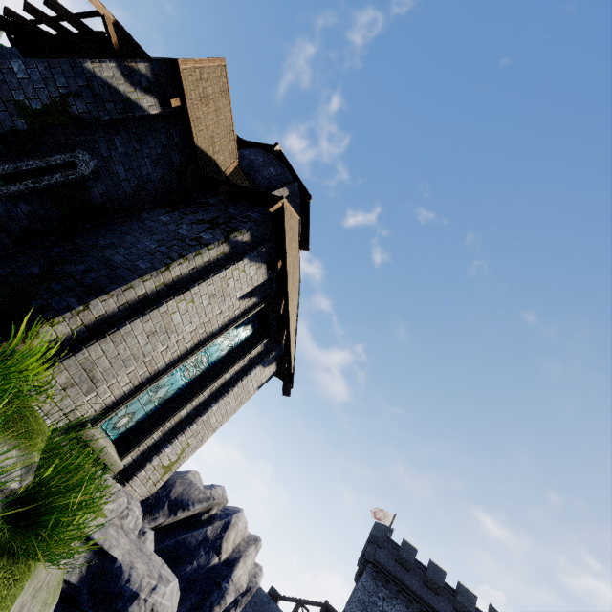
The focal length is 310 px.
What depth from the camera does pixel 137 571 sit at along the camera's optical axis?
4.89 m

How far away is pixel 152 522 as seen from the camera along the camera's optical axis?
7809 mm

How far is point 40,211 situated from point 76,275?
2.16 metres

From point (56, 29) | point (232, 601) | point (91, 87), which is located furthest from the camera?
point (232, 601)

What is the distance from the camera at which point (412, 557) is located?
27.1 meters

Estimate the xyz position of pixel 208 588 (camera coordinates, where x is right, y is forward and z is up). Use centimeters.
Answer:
(-256, 807, -745)

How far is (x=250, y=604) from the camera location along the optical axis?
2773cm

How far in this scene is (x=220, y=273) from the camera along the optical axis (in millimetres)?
6809

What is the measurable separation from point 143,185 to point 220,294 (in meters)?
3.66

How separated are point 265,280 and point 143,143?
445cm

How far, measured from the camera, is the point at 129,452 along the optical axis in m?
6.85

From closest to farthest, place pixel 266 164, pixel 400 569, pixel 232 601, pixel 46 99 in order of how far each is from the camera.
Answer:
pixel 46 99
pixel 232 601
pixel 266 164
pixel 400 569

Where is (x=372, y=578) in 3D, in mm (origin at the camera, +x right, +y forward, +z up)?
(5823, 26812, -23838)

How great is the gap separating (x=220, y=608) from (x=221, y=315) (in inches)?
299

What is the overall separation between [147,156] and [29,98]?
2.39 meters

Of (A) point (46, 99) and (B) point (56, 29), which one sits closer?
(A) point (46, 99)

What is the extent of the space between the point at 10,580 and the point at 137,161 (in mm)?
7853

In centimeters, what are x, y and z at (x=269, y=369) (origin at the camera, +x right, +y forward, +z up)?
(-123, 1026, -213)

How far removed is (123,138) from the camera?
7109 mm

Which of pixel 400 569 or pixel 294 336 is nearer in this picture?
pixel 294 336

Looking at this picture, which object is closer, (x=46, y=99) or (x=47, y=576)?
(x=47, y=576)

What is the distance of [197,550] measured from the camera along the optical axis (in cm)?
848

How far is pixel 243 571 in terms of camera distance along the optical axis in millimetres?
8898
